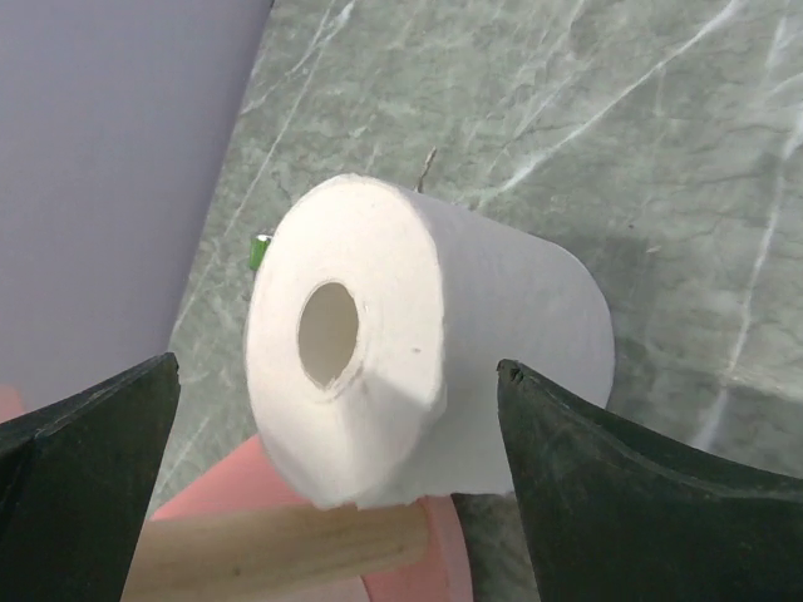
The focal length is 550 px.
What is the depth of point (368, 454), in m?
0.164
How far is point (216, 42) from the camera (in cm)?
54.7
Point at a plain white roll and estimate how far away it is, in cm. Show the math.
Pixel: (409, 294)
Endpoints: (373, 505), (475, 215)
Span in pixels = √((475 − 373)² + (505 − 215)²) = 307 px
True span ≈ 9.8 cm
Distance = focal length × true span ÷ span in pixels = 550 × 9.8 ÷ 307 = 17.6 cm
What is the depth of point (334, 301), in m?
0.195
